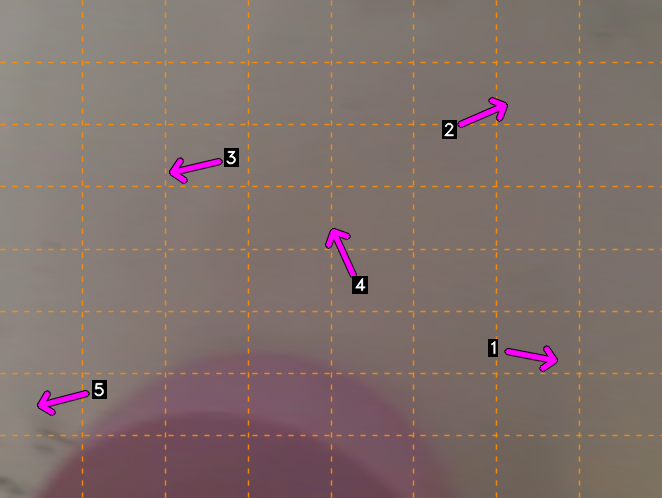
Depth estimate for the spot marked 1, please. 9.7 cm
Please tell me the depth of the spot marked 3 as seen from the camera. 9.8 cm
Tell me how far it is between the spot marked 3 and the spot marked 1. 4.3 cm
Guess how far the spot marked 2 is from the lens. 9.3 cm
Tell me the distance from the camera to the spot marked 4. 9.7 cm
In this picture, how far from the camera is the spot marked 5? 10.4 cm
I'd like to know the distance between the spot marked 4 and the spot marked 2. 2.1 cm
